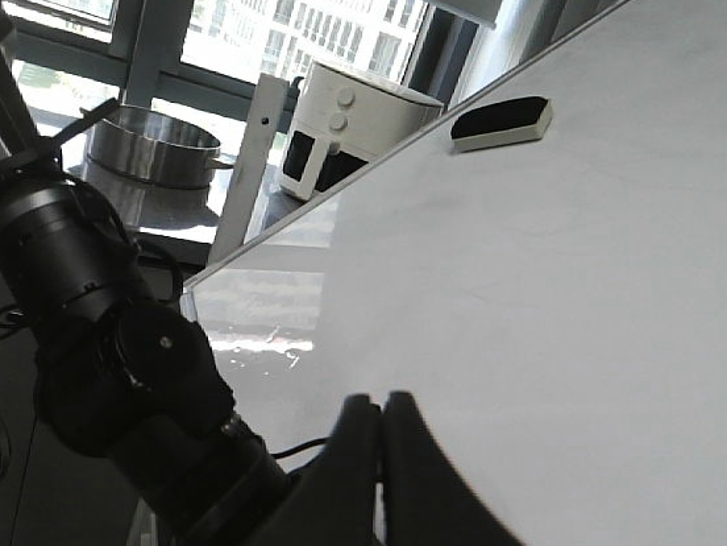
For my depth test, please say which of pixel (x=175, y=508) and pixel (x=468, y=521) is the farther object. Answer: pixel (x=175, y=508)
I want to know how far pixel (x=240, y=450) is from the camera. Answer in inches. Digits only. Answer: 12.2
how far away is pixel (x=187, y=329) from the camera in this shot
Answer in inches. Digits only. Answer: 12.6
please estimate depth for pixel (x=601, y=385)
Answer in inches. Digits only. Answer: 17.8
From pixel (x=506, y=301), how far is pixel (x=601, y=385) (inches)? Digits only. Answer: 5.0
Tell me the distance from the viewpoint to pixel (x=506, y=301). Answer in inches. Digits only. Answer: 22.1
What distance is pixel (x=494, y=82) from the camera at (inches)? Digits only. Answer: 37.2
